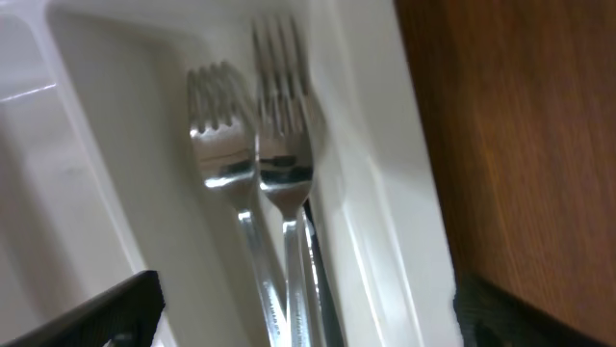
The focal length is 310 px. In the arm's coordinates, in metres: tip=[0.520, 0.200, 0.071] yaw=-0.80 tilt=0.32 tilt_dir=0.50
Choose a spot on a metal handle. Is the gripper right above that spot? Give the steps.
Metal handle: pixel (264, 268)
Going straight down, the gripper lands at: (294, 222)
Error right in the picture ~ -0.016 m
Error up in the picture ~ -0.026 m
Picture right, in the arm's axes = (cos(yaw), sin(yaw)) = (cos(-0.80), sin(-0.80)) = (0.697, -0.717)
Picture up, in the arm's axes = (-sin(yaw), cos(yaw)) = (0.717, 0.697)
Move = error right * picture right + error up * picture up = -0.016 * (0.697, -0.717) + (-0.026) * (0.717, 0.697) = (-0.030, -0.007) m
Goal = tip + move = (0.520, 0.200) + (-0.030, -0.007) = (0.490, 0.193) m
Distance to move = sqrt((-0.030)**2 + (-0.007)**2) = 0.031 m
Lined up (within 0.02 m)? 0.031 >= 0.02, so no
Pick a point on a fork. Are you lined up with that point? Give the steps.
Fork: pixel (221, 131)
Going straight down, the gripper lands at: (294, 222)
Error right in the picture ~ -0.034 m
Error up in the picture ~ 0.047 m
Picture right, in the arm's axes = (cos(yaw), sin(yaw)) = (cos(-0.80), sin(-0.80)) = (0.697, -0.717)
Picture up, in the arm's axes = (-sin(yaw), cos(yaw)) = (0.717, 0.697)
Move = error right * picture right + error up * picture up = -0.034 * (0.697, -0.717) + 0.047 * (0.717, 0.697) = (0.010, 0.057) m
Goal = tip + move = (0.520, 0.200) + (0.010, 0.057) = (0.530, 0.257) m
Distance to move = sqrt(0.010**2 + 0.057**2) = 0.058 m
Lined up (within 0.02 m)? 0.058 >= 0.02, so no
